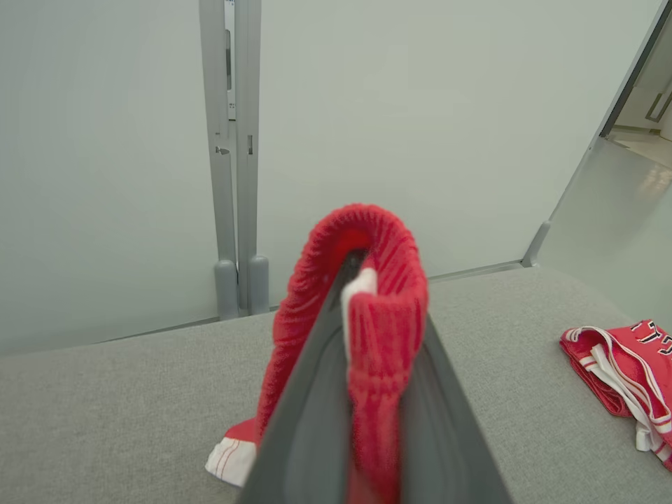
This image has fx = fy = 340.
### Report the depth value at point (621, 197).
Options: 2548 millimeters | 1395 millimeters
2548 millimeters

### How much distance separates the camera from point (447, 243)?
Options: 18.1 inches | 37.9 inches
37.9 inches

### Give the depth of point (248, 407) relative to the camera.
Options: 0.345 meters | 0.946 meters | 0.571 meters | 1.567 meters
0.345 meters

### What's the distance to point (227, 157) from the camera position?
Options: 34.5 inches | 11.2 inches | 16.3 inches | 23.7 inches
23.7 inches

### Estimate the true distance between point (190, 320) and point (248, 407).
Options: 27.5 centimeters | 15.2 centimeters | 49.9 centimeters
49.9 centimeters

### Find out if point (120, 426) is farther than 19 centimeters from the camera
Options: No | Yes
Yes

